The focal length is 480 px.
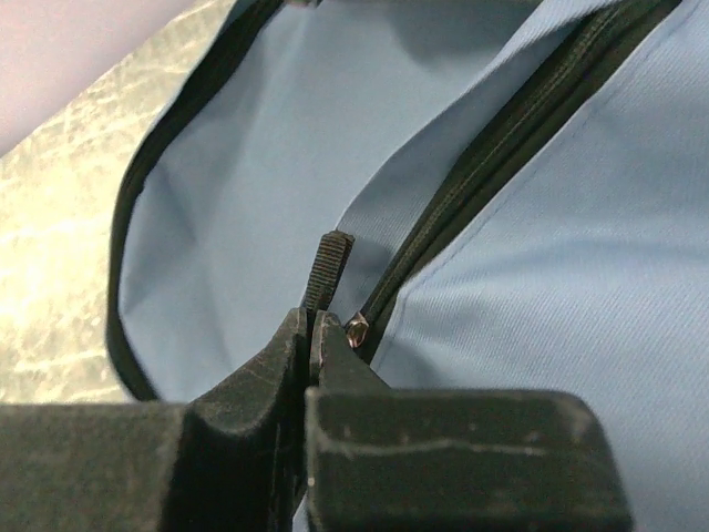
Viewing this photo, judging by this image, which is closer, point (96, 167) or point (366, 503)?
point (366, 503)

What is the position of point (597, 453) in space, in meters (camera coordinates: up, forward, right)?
(-0.013, 0.033, 0.016)

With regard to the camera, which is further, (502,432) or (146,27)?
(146,27)

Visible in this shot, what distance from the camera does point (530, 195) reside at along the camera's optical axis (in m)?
0.15

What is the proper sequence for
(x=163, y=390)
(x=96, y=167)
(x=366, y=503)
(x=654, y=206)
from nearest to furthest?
(x=366, y=503)
(x=654, y=206)
(x=163, y=390)
(x=96, y=167)

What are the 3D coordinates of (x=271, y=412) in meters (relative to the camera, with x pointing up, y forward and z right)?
(-0.022, 0.072, -0.012)

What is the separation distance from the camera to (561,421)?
34 mm

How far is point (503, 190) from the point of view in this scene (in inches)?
6.00

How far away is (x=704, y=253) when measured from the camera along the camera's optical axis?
136mm

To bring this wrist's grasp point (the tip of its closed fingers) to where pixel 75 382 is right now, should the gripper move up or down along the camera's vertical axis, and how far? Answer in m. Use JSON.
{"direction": "down", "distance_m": 0.068}

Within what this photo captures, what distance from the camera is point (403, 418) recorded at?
0.111ft

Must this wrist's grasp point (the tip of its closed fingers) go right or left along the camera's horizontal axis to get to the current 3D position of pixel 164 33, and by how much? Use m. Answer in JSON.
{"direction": "left", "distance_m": 0.189}

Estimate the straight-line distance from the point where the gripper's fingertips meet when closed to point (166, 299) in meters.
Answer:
0.14

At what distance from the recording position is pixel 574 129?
0.469 feet

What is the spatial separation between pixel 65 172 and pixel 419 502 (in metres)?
0.54

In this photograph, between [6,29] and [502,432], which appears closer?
[502,432]

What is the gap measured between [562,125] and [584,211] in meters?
0.03

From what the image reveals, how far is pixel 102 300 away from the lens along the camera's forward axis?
36.6cm

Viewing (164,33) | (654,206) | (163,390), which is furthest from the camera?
(164,33)

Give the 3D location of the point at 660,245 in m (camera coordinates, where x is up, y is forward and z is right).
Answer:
(0.006, 0.140, 0.087)

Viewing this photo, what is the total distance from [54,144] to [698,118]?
0.57 m

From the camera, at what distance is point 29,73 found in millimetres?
511

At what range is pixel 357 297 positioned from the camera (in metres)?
0.17

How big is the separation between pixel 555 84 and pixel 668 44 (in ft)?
0.10

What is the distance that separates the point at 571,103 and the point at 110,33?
1.743 feet

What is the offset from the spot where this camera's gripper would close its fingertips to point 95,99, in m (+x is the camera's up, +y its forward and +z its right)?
(0.198, 0.355, -0.268)

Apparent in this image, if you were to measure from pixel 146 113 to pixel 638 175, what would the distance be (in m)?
0.43
